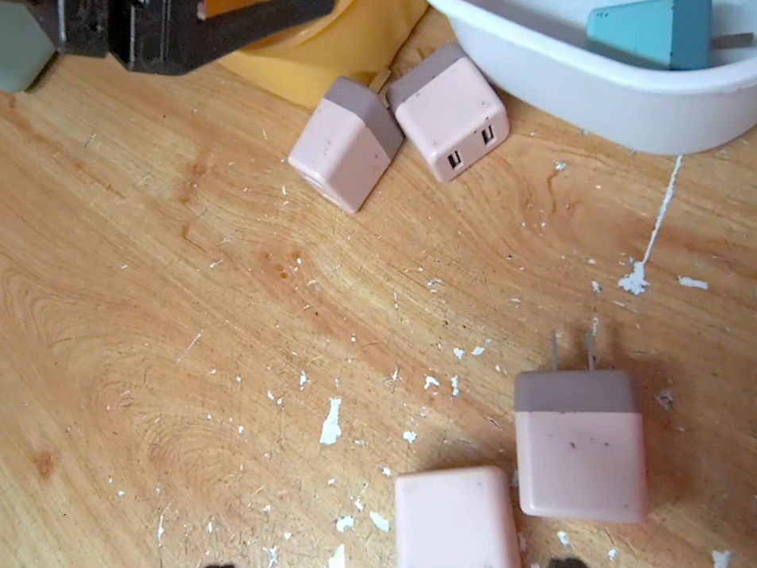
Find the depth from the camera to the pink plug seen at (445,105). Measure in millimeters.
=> 240 millimeters
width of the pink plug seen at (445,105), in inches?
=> 1.6 inches
